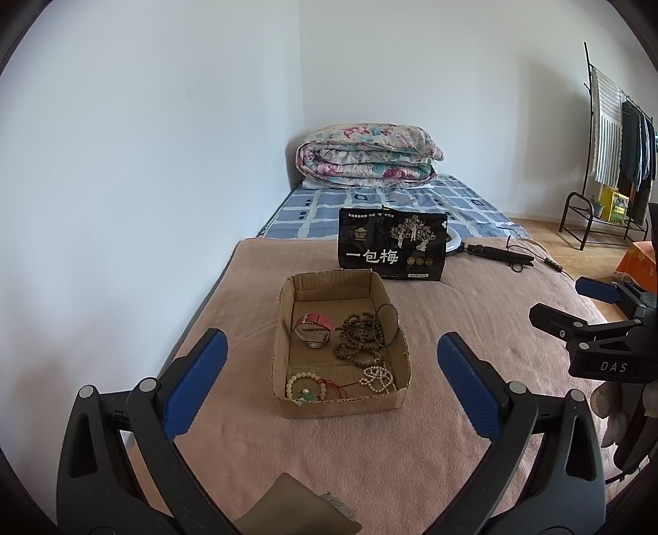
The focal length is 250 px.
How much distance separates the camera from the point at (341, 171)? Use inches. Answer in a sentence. The point at (341, 171) appears at a camera distance of 47.3 inches.
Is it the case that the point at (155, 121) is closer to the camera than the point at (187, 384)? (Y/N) N
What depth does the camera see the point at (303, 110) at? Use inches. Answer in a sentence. Seen from the camera, the point at (303, 110) lies at a depth of 58.1 inches.
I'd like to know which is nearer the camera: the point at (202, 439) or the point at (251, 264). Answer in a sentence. In the comparison between the point at (202, 439) and the point at (251, 264), the closer to the camera is the point at (202, 439).
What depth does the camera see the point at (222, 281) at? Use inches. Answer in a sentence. The picture puts the point at (222, 281) at a depth of 22.2 inches.
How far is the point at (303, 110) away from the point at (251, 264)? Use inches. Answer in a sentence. The distance of the point at (303, 110) from the point at (251, 264) is about 51.9 inches.
